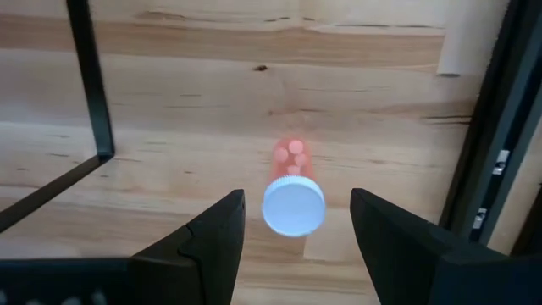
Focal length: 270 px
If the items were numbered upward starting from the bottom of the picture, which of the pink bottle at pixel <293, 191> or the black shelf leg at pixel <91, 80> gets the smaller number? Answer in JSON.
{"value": "the pink bottle"}

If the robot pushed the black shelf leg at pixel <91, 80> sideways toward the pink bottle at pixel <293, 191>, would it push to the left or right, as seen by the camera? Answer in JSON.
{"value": "right"}

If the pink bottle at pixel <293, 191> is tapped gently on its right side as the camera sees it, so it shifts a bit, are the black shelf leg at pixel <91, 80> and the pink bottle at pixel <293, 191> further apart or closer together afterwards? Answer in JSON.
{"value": "closer together"}

